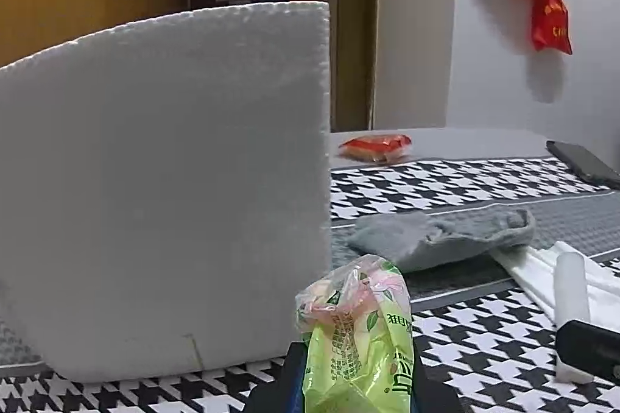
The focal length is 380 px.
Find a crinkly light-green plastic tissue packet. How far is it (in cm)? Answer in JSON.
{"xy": [354, 381], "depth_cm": 9.6}
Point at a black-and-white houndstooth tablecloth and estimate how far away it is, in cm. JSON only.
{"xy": [500, 349], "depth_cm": 19.3}
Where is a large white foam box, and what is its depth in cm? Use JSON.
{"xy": [136, 209], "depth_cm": 12.3}
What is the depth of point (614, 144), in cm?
173.6
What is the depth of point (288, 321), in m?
0.174
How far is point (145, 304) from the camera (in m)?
0.145
